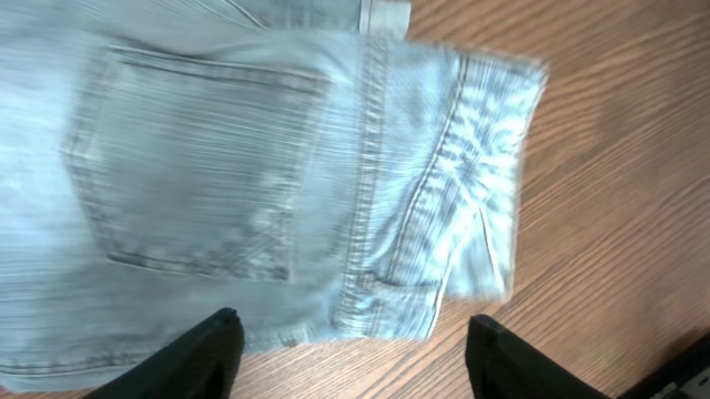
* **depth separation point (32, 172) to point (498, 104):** 0.082 meters
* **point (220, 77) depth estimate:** 0.230 meters
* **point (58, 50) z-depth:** 0.203 meters
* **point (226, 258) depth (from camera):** 0.252 meters
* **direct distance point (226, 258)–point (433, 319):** 0.180 meters
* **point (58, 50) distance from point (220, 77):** 0.087 meters
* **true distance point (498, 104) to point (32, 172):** 0.323 meters
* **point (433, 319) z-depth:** 0.313 meters
